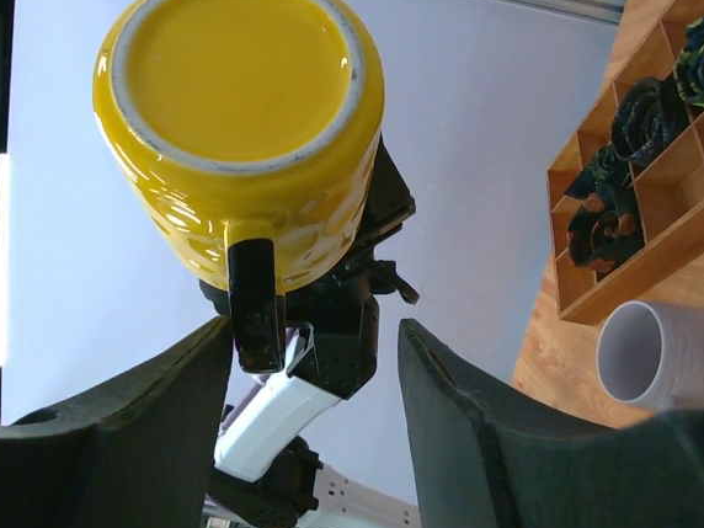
A string stretched from pixel (361, 259) to pixel (473, 118) would measure 22.9 in.
The camera is separated from pixel (51, 155) by 31.0 in.
A string stretched from pixel (673, 353) to pixel (668, 9) would measure 15.4 in.
The photo places pixel (361, 259) at a depth of 12.0 in.
The depth at pixel (80, 241) is 32.5 in.
